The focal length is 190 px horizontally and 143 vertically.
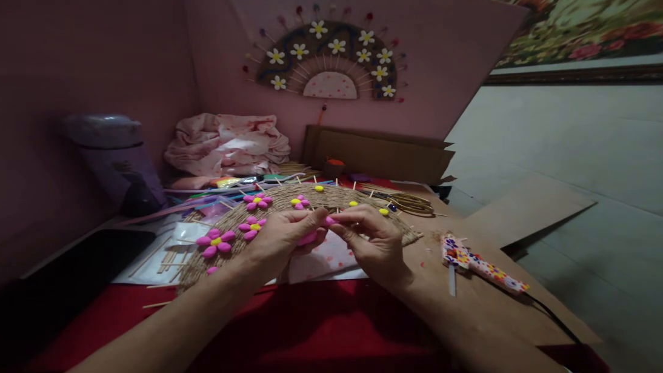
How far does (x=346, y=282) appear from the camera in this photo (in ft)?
0.967

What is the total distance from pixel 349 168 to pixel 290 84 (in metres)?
0.366

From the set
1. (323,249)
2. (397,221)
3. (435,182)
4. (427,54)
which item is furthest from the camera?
(435,182)

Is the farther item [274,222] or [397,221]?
[397,221]

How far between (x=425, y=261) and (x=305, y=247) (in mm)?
240

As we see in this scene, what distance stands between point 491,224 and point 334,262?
150.4 cm

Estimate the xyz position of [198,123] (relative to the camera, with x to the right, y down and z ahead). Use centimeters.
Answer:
(-30.5, -19.3, 40.5)

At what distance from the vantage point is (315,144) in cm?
59.4

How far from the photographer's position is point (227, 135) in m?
0.433

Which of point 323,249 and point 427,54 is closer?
point 323,249

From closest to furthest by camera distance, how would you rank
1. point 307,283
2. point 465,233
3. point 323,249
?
point 307,283 → point 323,249 → point 465,233

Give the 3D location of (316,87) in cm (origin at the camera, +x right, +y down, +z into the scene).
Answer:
(-3.9, -34.7, 47.2)

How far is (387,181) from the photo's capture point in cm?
64.5

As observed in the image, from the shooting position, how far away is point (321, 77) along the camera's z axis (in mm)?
454

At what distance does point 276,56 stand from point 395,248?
0.568m

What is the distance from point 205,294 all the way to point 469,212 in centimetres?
175.3

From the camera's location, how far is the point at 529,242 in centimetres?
120.4

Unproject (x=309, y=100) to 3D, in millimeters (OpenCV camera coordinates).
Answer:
(-62, -319, 506)

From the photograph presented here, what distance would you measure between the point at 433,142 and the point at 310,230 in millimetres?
618

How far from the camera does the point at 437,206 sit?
53.9 cm

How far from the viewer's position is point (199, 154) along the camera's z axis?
43.0 centimetres

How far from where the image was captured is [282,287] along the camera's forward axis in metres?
0.265

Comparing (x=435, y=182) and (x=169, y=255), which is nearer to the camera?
(x=169, y=255)
